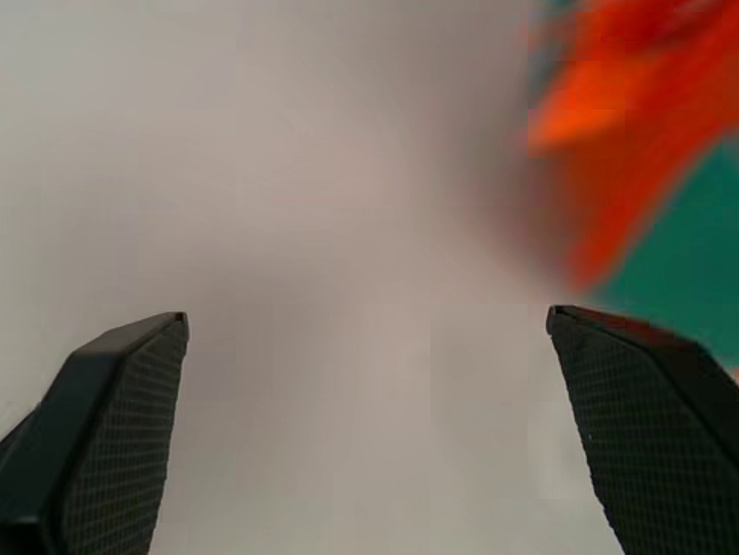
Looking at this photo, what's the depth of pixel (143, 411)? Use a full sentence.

Pixel (143, 411) is at a depth of 0.077 m.

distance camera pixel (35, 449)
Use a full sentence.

Pixel (35, 449) is at a depth of 0.059 m.

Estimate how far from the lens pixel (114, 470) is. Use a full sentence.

From the lens, pixel (114, 470) is about 0.066 m away.

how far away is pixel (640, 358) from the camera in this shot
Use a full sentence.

The depth of pixel (640, 358) is 0.077 m.

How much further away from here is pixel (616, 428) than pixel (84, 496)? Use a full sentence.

The difference in camera distance, pixel (616, 428) minus pixel (84, 496), is 0.024 m.

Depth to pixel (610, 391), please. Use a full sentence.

Pixel (610, 391) is at a depth of 0.085 m.

